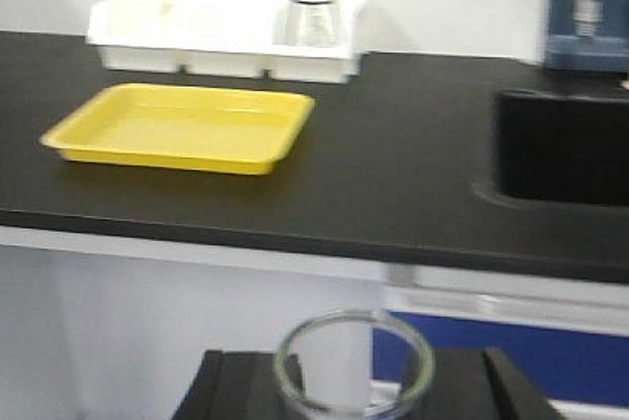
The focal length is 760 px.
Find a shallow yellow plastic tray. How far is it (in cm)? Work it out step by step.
Position in the image: (222, 130)
Edge pixels: (62, 120), (297, 135)
Apparent size = √((297 − 62)² + (135 − 120)²) = 235 px
True size ≈ 33.9 cm
Depth = focal length × true size ÷ apparent size = 760 × 33.9 ÷ 235 = 109.6 cm
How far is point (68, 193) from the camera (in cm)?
96.4
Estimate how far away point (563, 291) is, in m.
0.851
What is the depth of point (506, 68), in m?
1.425
